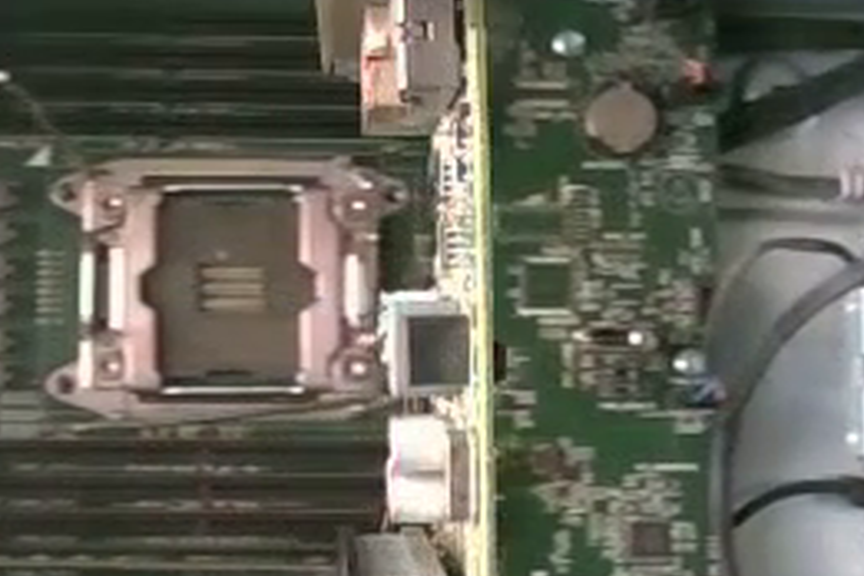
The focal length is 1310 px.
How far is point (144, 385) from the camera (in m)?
0.370
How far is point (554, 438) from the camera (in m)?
0.380
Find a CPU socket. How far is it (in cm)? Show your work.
Position in the image: (233, 269)
Opposite edges: (81, 289), (375, 289)
Apparent size = 375 - 81 = 294 px
True size ≈ 8.4 cm
Depth = focal length × true size / apparent size = 1310 × 8.4 / 294 = 37.4 cm
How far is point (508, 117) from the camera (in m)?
0.385
